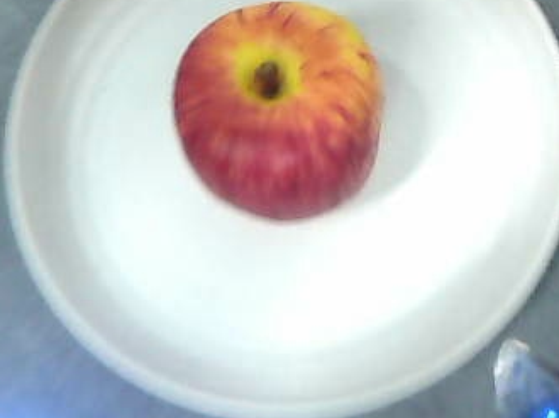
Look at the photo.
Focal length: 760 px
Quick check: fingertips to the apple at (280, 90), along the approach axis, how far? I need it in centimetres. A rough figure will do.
About 11cm.
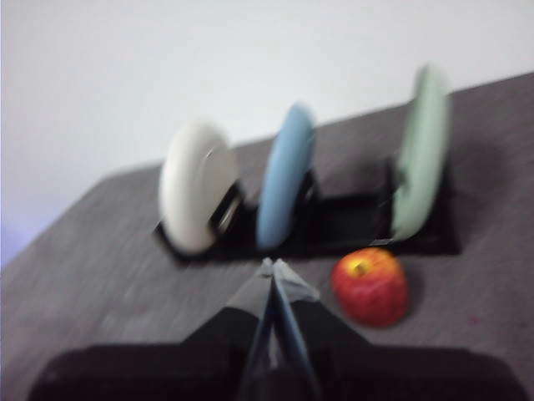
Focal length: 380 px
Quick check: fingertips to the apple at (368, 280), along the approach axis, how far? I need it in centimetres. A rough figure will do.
About 18cm.
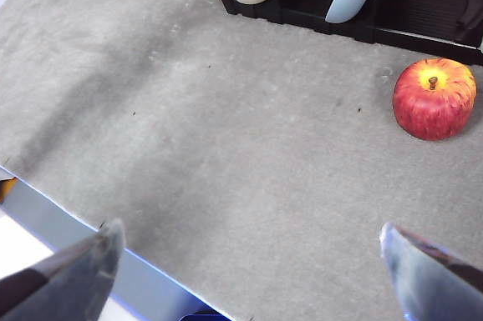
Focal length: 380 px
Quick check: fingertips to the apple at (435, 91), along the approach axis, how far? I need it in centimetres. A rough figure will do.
About 21cm.
